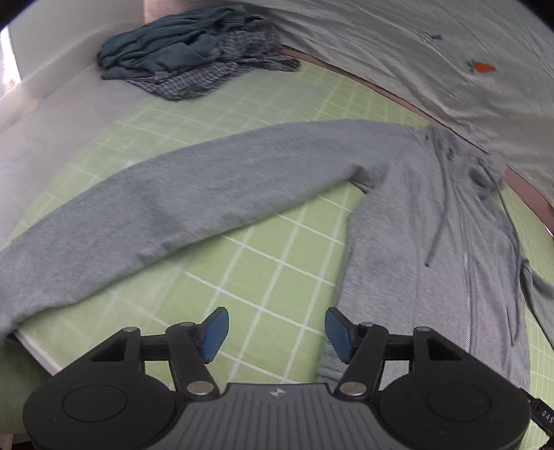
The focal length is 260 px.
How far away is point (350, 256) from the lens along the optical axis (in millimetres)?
231

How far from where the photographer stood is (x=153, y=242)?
20.6cm

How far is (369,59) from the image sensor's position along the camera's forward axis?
43.5cm

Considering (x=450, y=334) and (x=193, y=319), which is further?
(x=450, y=334)

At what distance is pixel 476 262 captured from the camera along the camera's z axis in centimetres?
27.3

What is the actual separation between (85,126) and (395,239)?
43.8 centimetres

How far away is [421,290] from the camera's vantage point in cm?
23.2

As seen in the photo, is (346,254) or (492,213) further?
(492,213)

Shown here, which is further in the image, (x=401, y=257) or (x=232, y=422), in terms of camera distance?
(x=401, y=257)

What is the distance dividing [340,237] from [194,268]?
5.62 inches

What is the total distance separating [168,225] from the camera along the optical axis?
0.210m

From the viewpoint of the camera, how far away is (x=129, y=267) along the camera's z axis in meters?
0.194

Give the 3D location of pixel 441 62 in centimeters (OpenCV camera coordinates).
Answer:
(35.8, -41.3, 35.8)

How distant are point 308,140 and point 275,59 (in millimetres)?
272

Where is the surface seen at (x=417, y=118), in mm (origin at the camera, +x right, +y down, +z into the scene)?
(309, -294, 448)

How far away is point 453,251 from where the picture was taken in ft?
0.892

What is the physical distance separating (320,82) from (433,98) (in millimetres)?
274

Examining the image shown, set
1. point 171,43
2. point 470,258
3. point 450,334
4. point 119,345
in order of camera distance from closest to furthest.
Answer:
point 119,345 → point 450,334 → point 470,258 → point 171,43

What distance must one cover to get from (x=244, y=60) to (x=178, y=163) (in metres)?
0.305

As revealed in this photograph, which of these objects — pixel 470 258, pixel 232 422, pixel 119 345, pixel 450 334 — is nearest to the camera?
pixel 232 422

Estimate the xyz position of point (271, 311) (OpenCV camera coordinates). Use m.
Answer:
(-0.004, 0.048, 0.207)

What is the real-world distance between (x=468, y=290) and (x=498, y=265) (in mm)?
102

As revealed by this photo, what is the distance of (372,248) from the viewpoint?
0.232m
